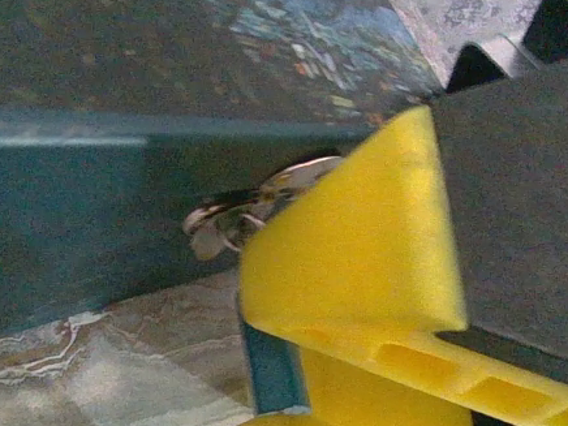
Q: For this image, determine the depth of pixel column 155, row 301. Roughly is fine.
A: 14 centimetres.
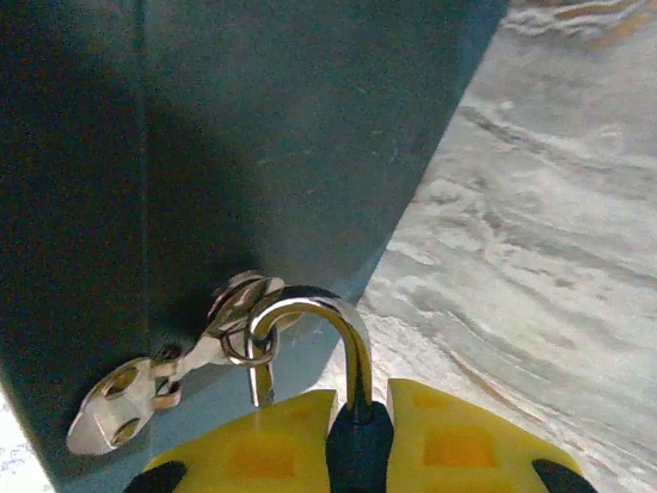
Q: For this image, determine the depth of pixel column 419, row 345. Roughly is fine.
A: 11 centimetres.
